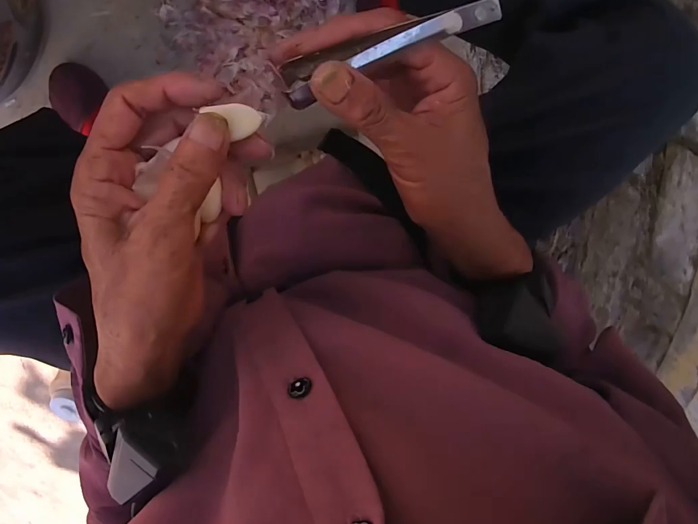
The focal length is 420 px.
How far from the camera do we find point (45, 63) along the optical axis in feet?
1.465

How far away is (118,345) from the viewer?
0.536 feet

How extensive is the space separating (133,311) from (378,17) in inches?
6.78

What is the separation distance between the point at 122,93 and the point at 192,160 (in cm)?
4.6

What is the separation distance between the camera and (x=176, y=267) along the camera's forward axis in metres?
0.155

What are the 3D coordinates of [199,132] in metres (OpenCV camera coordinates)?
(-0.058, -0.052, 0.152)

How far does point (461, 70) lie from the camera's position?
18.2cm

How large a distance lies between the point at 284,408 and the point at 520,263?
154mm

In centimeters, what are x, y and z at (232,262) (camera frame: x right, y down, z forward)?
(-8.5, 0.0, 29.6)

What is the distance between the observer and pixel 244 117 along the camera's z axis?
16.3 centimetres

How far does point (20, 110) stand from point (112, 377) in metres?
0.562

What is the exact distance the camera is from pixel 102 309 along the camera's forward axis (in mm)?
158

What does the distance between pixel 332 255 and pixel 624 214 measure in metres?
1.210

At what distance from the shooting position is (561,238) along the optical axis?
1372 millimetres

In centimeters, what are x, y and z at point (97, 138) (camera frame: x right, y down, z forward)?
(-10.3, -5.3, 14.5)

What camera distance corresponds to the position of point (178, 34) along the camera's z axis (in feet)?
1.646

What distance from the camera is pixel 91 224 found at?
5.82 inches
